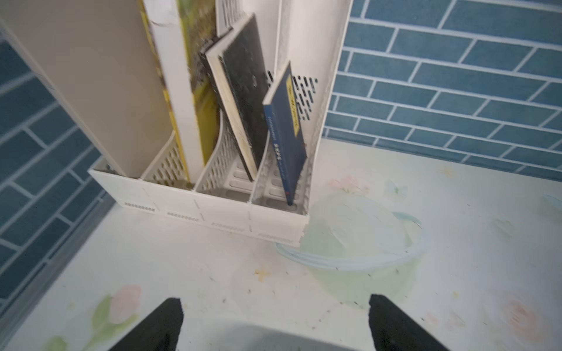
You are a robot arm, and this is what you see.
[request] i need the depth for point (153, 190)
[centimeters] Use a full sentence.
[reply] Measured from the camera, point (153, 190) is 28.2 centimeters away.
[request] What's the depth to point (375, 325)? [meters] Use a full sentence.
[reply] The estimated depth of point (375, 325) from the camera is 0.086 meters.
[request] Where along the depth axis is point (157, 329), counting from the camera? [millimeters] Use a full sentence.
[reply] From the lens, point (157, 329) is about 72 millimeters away.
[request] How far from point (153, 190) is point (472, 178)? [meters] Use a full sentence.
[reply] Point (472, 178) and point (153, 190) are 0.646 meters apart.
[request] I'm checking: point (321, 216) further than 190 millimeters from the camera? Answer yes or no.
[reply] yes
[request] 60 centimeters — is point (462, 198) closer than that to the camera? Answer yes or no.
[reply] yes
